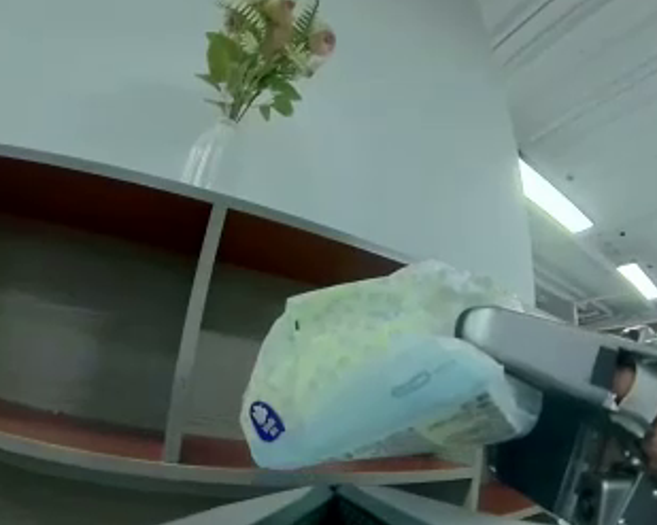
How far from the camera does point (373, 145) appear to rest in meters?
0.55

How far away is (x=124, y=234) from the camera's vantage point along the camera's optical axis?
12.58 inches

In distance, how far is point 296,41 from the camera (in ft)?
1.11

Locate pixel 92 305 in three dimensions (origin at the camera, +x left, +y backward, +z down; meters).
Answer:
(0.251, -0.295, 0.035)

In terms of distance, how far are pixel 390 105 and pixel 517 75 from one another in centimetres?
158.6

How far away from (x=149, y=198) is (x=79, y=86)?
304mm

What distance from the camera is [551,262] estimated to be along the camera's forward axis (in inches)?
127.08

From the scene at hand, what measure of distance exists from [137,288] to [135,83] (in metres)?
0.31

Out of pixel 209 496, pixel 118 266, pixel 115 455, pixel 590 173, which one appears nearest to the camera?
pixel 115 455

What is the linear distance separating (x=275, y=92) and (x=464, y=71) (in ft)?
2.32

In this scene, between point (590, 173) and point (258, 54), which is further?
point (590, 173)

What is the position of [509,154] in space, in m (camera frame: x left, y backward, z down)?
(-0.463, -0.784, -0.297)

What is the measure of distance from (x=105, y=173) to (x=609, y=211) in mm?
3324

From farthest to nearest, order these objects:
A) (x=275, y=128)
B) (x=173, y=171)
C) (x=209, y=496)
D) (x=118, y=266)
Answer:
1. (x=275, y=128)
2. (x=173, y=171)
3. (x=118, y=266)
4. (x=209, y=496)

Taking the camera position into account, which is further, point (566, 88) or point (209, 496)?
point (566, 88)

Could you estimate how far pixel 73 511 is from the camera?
0.684 ft

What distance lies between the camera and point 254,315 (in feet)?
1.21

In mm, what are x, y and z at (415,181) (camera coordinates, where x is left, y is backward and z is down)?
(-153, -570, -146)

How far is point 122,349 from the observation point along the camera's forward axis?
0.964ft

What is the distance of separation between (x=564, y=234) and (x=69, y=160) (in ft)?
11.63

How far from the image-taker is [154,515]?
9.51 inches

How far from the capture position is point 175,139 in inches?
15.98

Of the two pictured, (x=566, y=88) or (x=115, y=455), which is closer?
(x=115, y=455)
